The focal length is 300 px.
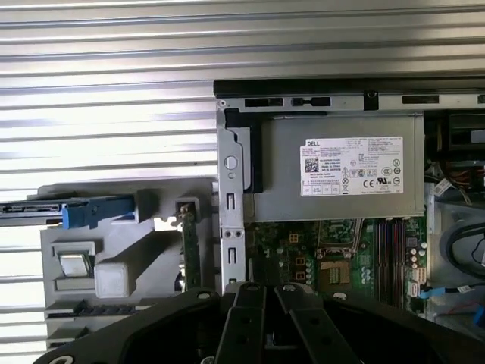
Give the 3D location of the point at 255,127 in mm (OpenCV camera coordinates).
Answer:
(9, -40, 209)

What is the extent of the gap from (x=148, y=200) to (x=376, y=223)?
28.1 cm

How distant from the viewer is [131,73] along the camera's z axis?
0.370 meters

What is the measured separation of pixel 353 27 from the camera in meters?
0.367

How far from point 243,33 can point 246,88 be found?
0.198 m

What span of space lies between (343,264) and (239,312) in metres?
0.307

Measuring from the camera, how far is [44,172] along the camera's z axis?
376 mm

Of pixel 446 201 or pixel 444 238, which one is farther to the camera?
pixel 444 238

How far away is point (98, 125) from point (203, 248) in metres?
0.204

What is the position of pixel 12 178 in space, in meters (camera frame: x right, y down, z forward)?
(-0.293, -0.009, 0.376)

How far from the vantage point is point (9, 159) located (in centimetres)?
37.5

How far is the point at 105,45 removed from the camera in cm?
36.8

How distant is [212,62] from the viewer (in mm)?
369

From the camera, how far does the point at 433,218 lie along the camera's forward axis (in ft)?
1.234

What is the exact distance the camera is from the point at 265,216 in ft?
0.733

